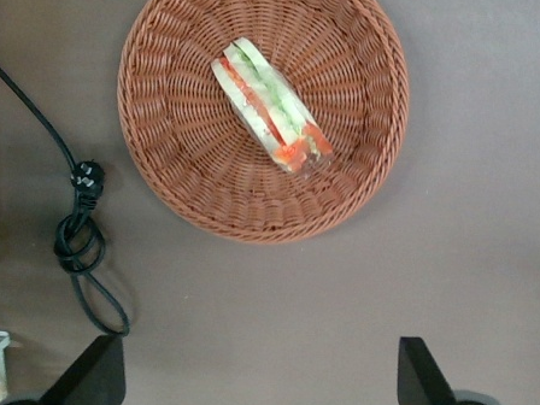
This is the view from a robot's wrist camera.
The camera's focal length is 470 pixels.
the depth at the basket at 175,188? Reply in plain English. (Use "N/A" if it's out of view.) The distance from the camera to the basket at 175,188 comes out to 50.9 cm.
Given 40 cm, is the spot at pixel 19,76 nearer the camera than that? No.
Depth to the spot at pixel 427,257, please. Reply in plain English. The estimated depth of the spot at pixel 427,257 from the camera is 54.2 cm.
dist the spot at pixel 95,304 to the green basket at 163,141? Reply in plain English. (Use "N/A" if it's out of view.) N/A
